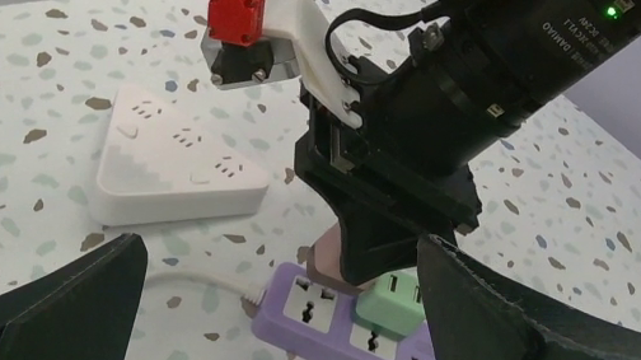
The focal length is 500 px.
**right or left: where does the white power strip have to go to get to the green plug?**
right

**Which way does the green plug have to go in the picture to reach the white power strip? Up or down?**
up

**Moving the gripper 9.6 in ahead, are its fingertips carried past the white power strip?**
yes

